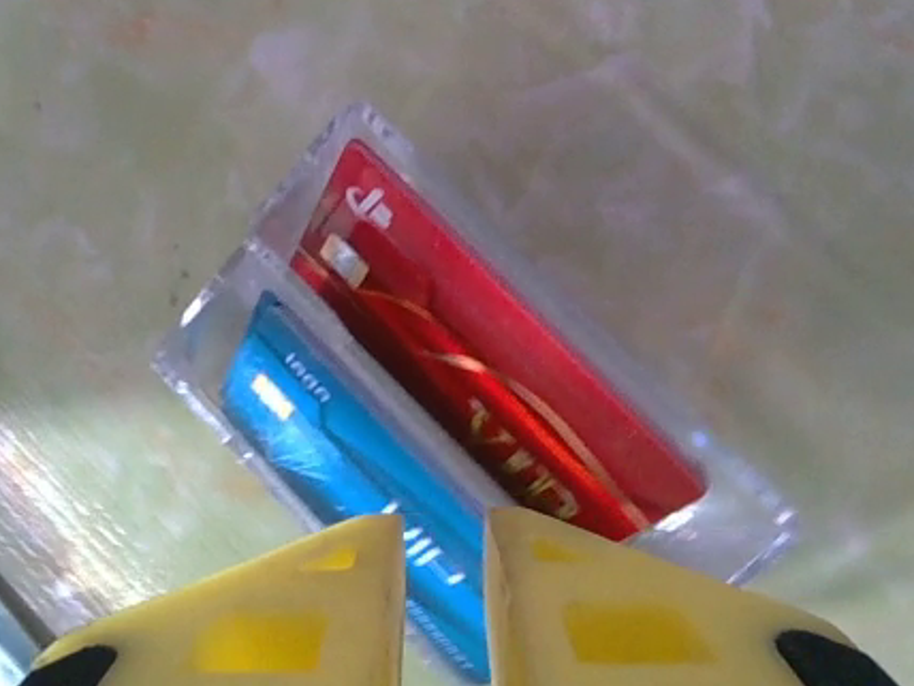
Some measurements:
finger-to-red-orange credit card gap (inches):
2.4
